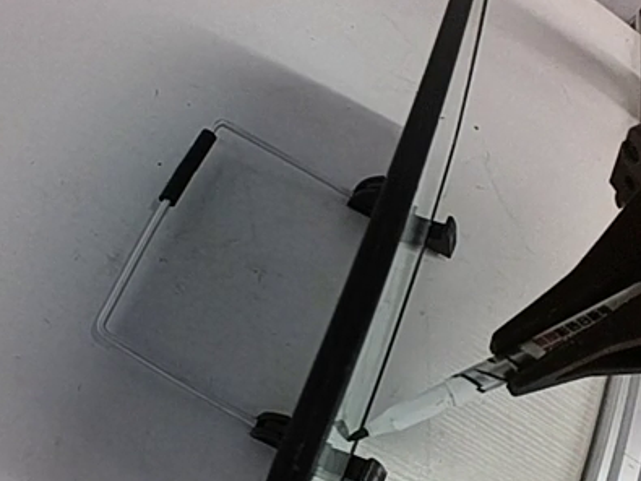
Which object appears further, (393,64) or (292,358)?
(393,64)

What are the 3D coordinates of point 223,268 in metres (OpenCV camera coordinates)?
(-0.056, 0.016, 0.312)

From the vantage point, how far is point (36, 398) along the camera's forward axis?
0.821 feet

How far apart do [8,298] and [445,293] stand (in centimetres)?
26.2

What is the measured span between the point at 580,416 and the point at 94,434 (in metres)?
0.304

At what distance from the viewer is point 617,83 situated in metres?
0.527

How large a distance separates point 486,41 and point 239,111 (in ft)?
0.854

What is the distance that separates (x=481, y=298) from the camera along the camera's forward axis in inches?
13.85

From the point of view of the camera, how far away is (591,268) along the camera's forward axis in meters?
0.168

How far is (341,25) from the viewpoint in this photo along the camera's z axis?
0.435m

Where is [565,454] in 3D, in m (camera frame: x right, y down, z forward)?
(0.163, 0.135, 0.319)

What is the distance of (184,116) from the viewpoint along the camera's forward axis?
1.155 ft

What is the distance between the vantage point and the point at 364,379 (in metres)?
0.302

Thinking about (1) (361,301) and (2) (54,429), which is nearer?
(1) (361,301)

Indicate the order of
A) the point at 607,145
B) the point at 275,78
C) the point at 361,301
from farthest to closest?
the point at 607,145
the point at 275,78
the point at 361,301

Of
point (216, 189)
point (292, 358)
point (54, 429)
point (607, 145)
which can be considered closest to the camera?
point (54, 429)

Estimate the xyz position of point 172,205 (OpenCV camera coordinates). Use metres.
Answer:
(-0.087, -0.021, 0.320)

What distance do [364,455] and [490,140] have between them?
0.861 ft

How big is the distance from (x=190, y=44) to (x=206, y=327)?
214 mm

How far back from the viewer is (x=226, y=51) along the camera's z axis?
389mm

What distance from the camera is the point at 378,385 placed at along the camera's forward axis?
306 millimetres

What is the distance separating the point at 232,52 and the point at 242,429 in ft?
0.869

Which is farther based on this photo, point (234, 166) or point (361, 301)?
point (234, 166)
